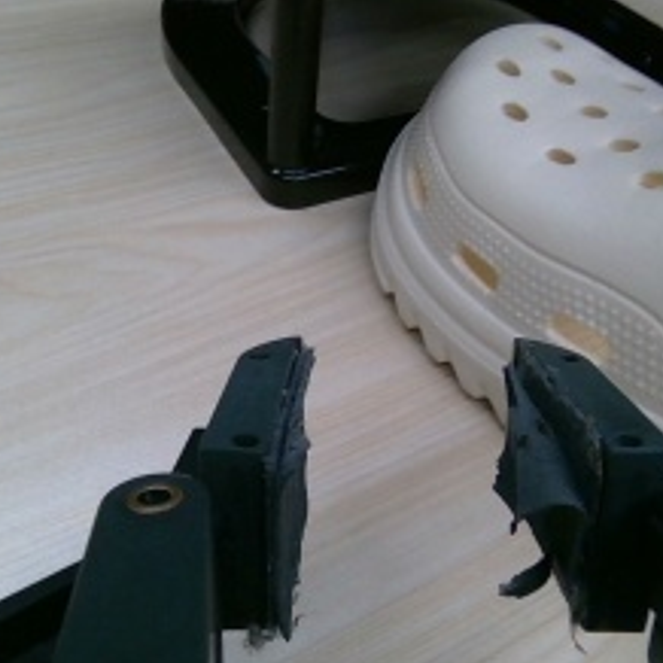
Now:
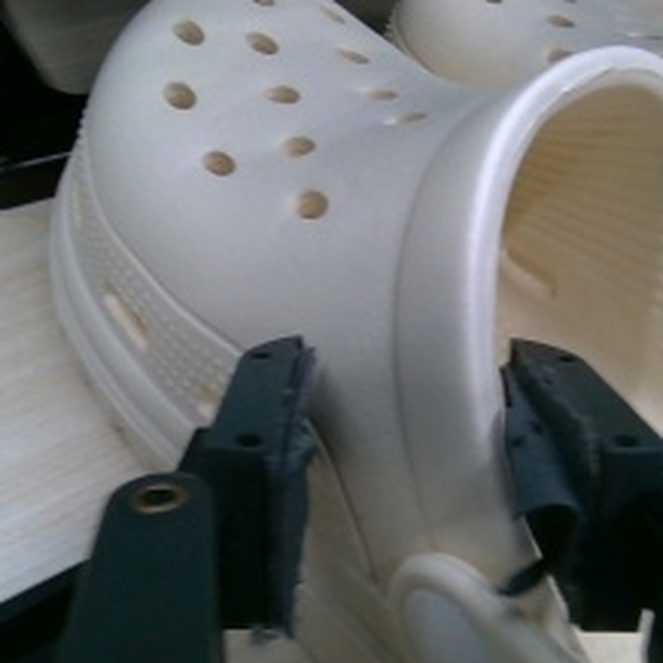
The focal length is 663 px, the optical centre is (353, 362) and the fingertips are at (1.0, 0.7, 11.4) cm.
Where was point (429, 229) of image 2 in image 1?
out of view
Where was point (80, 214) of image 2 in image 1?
[423, 198]
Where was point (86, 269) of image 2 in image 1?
[431, 237]
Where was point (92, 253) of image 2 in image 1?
[446, 224]
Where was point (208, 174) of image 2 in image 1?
[555, 164]
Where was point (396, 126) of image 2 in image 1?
out of view
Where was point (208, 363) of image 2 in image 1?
[565, 294]
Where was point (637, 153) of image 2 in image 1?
out of view
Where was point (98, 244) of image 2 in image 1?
[454, 217]
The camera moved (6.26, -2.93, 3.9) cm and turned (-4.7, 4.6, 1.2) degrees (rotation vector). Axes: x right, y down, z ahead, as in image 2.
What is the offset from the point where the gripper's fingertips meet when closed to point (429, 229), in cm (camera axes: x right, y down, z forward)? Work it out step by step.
In image 1: out of view, so can't triangulate
Estimated depth ≈ 8.9 cm
Right of the camera = (x − centre x) × depth / focal length = (429 − 353) × 8.9 / 663 = 1.0 cm
Down from the camera = (y − centre y) × depth / focal length = (229 − 362) × 8.9 / 663 = -1.8 cm
Offset = (right, down, depth) − fingertips = (1.0, -1.8, 8.9) − (1.0, 0.7, 11.4) = (0.0, -2.5, -2.5) cm
Between the fingers? no
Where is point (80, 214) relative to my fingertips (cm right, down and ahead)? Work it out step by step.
In image 1: (423, 198)
Lens distortion: small
Corrected for the turn = (423, 198) rotated by (4.7, -4.6, -1.2) degrees = (366, 139)
Disparity in x = 366 − 80 = 286 px
Pixels from centre = 366 − 353 = 13 px
Depth = (focal length × move right − pixels from centre × move ahead) / disparity = (663 × 6.26 − 13 × 3.9) / 286 = (4150.38 − 50.7) / 286 = 4099.68 / 286 = 14.3 cm
Right of the camera = (x − centre x) × depth / focal length = (80 − 353) × 14.3 / 663 = -5.9 cm
Down from the camera = (y − centre y) × depth / focal length = (214 − 362) × 14.3 / 663 = -3.2 cm
Offset = (right, down, depth) − fingertips = (-5.9, -3.2, 14.3) − (1.0, 0.7, 11.4) = (-6.9, -3.9, 2.9) cm
Between the fingers? no
